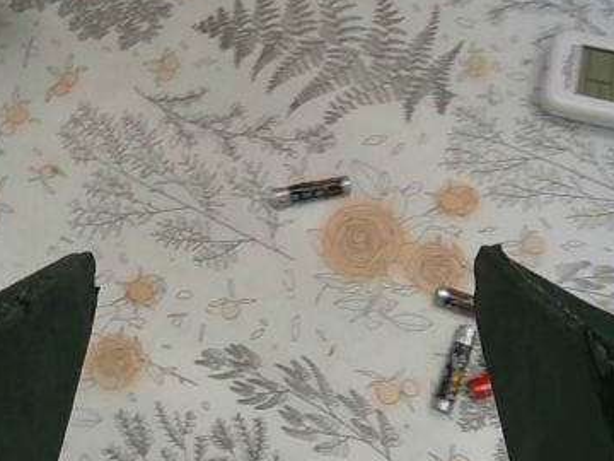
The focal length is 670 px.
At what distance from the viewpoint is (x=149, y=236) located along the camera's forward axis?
361 millimetres

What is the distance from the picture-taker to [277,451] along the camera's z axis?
13.04 inches

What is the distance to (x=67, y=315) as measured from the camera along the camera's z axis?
12.9 cm

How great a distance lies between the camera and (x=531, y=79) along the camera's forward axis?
14.77 inches

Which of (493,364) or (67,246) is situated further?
(67,246)

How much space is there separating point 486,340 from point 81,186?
28.3 cm

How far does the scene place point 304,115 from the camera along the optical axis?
1.231 feet

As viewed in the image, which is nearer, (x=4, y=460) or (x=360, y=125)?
(x=4, y=460)

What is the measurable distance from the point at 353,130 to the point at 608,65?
0.14 m

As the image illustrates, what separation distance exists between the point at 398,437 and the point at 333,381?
40mm

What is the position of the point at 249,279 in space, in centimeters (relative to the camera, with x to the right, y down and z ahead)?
(-3.0, 2.5, 35.3)

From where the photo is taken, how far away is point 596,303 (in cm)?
34.3

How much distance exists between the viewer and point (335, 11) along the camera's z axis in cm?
39.2

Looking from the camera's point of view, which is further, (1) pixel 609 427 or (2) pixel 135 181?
(2) pixel 135 181

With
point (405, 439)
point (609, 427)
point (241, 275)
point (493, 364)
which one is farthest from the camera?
point (241, 275)

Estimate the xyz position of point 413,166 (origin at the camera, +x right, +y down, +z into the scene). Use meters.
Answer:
(0.058, -0.035, 0.365)

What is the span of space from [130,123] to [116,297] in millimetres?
100

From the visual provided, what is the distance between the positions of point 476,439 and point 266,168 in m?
0.17

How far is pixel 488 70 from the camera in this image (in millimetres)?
378

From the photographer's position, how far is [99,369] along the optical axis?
0.34 metres

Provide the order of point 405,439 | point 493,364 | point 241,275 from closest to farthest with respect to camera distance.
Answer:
point 493,364, point 405,439, point 241,275

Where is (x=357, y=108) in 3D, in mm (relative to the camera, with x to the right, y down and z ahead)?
(28, -69, 375)
